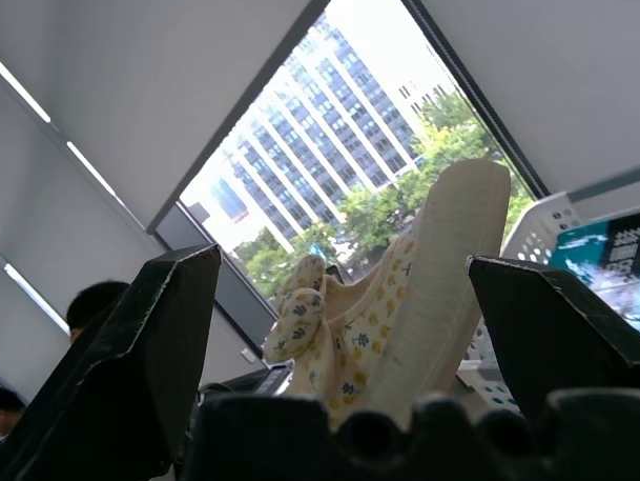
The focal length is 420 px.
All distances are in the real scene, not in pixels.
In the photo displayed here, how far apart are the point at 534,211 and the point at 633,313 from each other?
7.37 inches

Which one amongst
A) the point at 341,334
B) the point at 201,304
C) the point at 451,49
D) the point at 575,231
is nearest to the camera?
the point at 201,304

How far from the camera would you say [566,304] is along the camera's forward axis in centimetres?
6.8

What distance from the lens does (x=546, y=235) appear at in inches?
19.34

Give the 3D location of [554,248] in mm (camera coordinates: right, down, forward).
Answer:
(272, 10, 485)

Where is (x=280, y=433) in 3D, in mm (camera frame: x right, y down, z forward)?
(-4, 21, 46)

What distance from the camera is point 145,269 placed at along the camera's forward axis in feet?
0.24

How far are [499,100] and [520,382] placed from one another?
33.16 inches

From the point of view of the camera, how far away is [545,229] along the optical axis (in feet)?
1.61

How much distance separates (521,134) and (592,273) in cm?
49.2

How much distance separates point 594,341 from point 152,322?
0.220 ft

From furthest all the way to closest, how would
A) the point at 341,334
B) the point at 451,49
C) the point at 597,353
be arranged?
1. the point at 451,49
2. the point at 341,334
3. the point at 597,353

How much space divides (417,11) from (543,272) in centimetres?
86.7

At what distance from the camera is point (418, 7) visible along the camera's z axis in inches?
31.61

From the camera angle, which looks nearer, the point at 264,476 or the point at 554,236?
the point at 264,476

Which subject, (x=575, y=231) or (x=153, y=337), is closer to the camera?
(x=153, y=337)

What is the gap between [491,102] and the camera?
823 millimetres

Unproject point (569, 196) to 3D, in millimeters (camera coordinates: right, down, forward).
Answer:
(275, -49, 462)

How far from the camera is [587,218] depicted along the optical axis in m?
0.47

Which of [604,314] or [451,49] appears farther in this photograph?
[451,49]

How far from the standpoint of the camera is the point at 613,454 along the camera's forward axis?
4.6 cm

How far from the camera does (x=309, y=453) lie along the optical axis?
0.04 metres

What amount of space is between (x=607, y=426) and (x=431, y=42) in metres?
0.89
